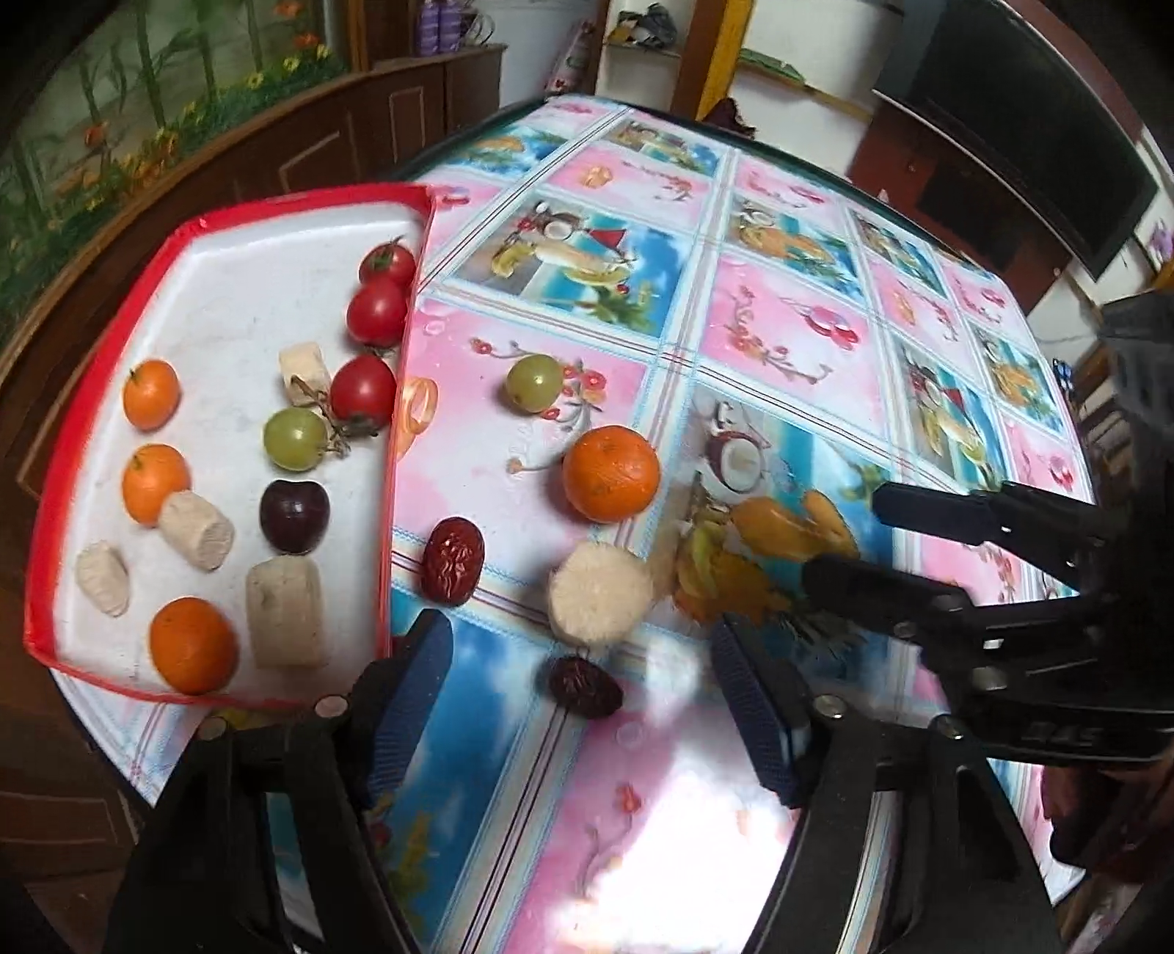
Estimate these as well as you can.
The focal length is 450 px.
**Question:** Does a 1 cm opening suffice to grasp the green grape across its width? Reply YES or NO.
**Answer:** NO

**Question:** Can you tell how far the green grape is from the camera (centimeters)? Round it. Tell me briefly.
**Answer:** The camera depth at the green grape is 18 cm.

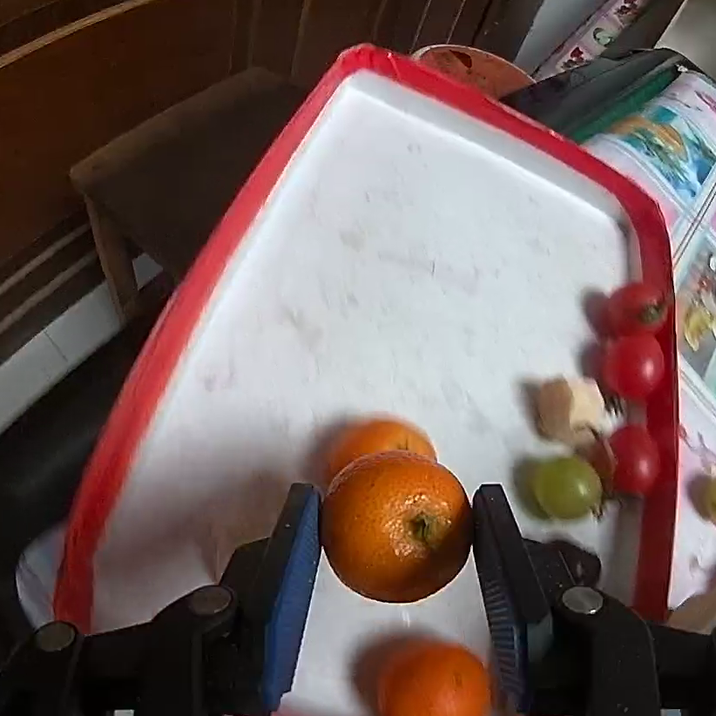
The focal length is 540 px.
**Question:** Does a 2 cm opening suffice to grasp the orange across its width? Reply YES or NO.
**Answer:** NO

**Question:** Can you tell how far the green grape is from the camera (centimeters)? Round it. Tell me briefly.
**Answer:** The camera depth at the green grape is 19 cm.

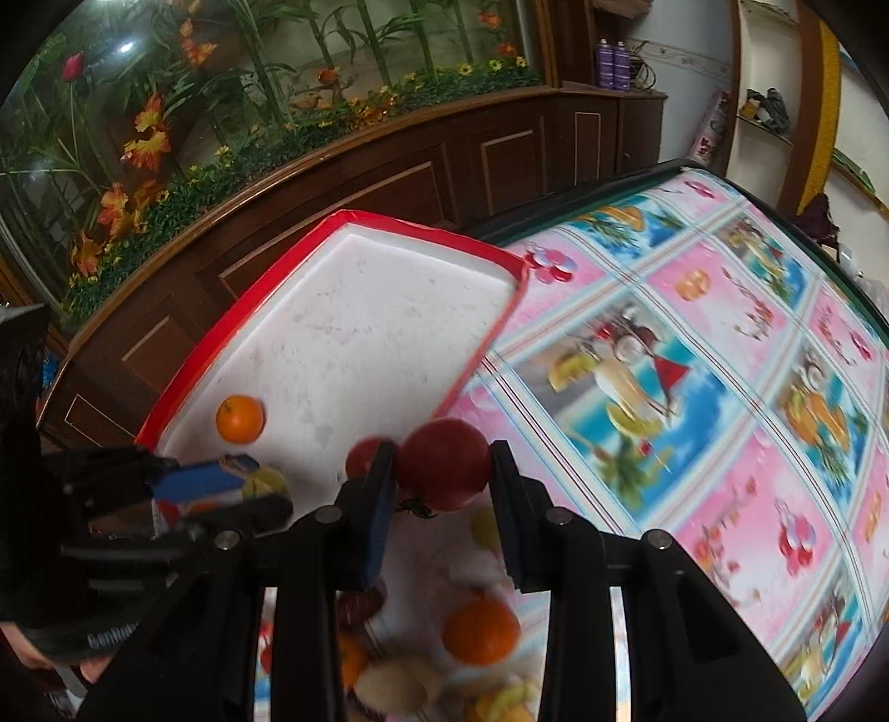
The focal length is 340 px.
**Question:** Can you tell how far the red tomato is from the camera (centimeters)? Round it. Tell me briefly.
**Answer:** The camera depth at the red tomato is 10 cm.

